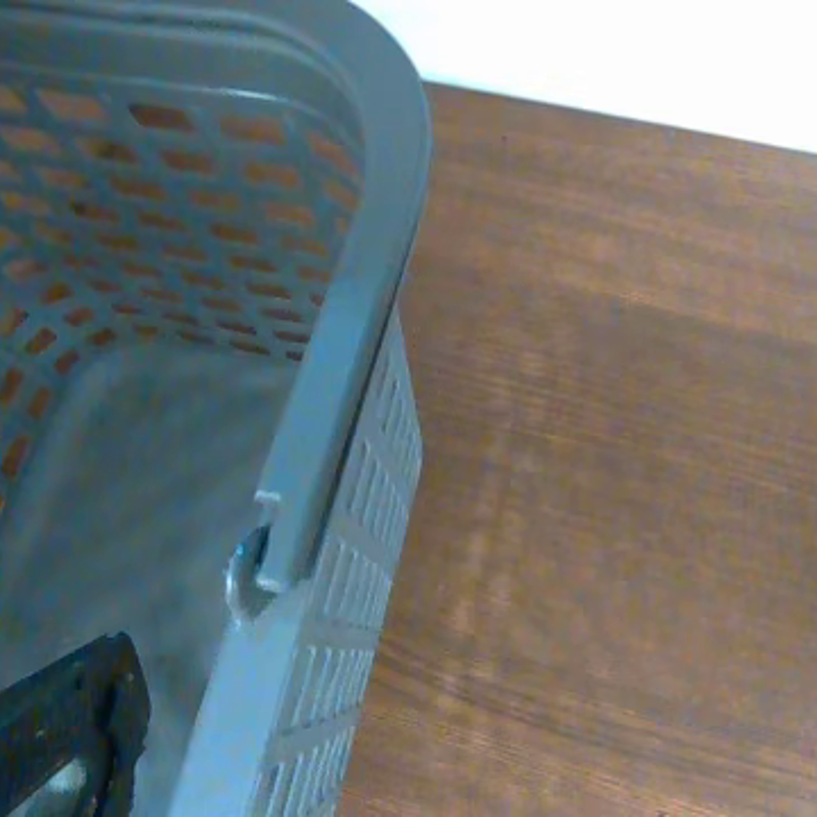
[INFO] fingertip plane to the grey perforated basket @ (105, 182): 25.8 centimeters.
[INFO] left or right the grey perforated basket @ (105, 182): Left.
